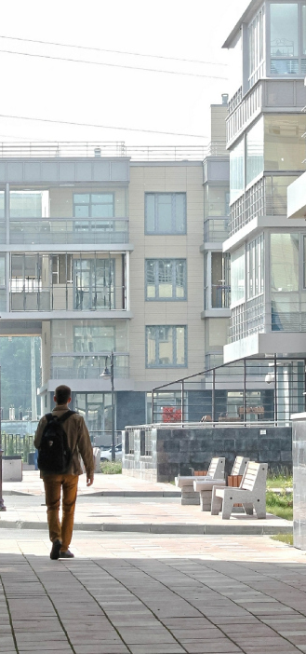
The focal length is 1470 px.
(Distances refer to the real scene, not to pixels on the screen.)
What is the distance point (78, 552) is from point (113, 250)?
52.0 meters

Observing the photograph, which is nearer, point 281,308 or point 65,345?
point 281,308

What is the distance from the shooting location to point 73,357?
220 feet

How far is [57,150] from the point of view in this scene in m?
68.1

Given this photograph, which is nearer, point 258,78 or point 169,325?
point 258,78

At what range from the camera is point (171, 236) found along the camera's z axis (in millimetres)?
68338

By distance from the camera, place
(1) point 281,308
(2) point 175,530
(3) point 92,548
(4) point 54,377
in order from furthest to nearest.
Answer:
(4) point 54,377, (1) point 281,308, (2) point 175,530, (3) point 92,548

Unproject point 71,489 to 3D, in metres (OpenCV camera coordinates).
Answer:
(-0.75, 1.49, 13.58)

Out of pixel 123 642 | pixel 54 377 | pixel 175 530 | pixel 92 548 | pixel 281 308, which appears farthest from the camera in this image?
pixel 54 377

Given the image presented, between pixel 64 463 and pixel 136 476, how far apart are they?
27.5m

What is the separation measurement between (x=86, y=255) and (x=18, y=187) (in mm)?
4425

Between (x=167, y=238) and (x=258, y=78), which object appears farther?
(x=167, y=238)

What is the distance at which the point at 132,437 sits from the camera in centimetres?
4389

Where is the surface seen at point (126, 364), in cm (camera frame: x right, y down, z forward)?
(-118, 171, 6706)

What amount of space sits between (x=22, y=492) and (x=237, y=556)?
793 inches

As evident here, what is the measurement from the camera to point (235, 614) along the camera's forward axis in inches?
384

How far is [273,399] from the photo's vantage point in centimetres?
3761

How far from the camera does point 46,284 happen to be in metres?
67.0

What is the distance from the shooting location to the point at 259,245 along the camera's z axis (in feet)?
136

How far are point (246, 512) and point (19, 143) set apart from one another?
46.6 meters

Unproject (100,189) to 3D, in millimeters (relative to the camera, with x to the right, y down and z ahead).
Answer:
(-2415, -6361, 68030)

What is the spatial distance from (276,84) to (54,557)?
28045 millimetres

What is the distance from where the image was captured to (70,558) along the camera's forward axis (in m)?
14.3
